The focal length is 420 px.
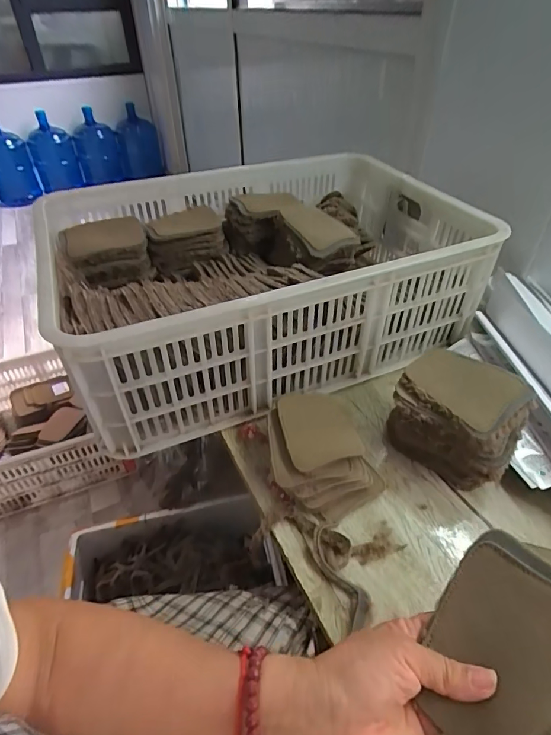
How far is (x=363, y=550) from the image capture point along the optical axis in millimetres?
445

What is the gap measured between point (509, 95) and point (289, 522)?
47.48 inches

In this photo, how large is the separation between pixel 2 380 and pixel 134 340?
1.171m

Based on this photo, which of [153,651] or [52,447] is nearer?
[153,651]

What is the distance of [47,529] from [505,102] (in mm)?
1592

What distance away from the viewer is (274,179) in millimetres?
818

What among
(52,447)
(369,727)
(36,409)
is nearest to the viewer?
(369,727)

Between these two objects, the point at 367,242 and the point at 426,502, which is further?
the point at 367,242

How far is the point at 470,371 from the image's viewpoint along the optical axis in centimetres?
49.1

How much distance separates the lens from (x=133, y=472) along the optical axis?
1212mm

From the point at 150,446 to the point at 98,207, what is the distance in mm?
444

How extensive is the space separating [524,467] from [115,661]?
0.454 m

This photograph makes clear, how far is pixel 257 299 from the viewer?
454 millimetres

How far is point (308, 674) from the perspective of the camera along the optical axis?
26.3cm

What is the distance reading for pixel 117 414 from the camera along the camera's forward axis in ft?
1.601

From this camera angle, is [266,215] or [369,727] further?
[266,215]

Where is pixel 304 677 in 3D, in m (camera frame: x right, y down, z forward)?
(0.018, 0.191, 0.262)

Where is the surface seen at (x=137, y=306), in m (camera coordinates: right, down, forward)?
(-0.158, -0.070, 0.486)

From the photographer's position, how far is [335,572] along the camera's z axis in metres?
0.427

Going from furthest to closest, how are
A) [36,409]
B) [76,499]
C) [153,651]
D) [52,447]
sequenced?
[36,409]
[76,499]
[52,447]
[153,651]

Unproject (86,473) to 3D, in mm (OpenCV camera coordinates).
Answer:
(-504, 283, 1129)

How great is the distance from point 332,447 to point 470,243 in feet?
1.075

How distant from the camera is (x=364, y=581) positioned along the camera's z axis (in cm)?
42.9
